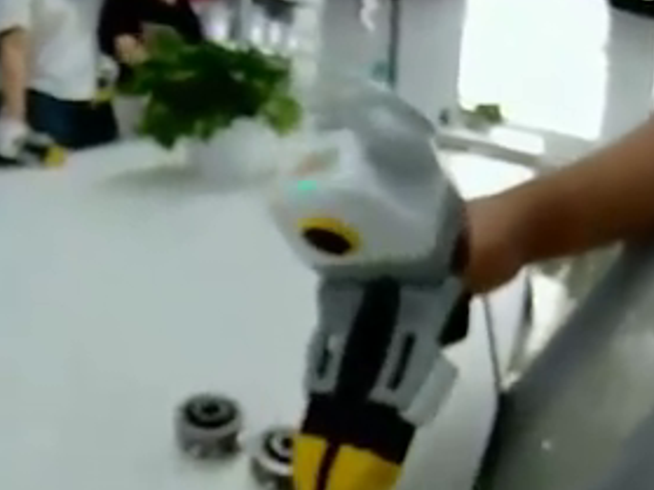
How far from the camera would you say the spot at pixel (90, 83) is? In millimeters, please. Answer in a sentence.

I'd estimate 1397 mm.

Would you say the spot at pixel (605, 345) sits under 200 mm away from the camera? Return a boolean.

False

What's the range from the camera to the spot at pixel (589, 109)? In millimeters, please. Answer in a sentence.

The depth is 4433 mm.

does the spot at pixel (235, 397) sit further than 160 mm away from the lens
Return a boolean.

True

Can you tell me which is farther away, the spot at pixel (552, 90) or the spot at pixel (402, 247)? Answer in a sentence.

The spot at pixel (552, 90) is farther.

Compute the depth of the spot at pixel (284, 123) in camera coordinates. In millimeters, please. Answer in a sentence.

It's about 930 mm away.

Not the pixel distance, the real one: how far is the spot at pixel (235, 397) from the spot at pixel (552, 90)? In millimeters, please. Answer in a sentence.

My estimate is 5131 mm.

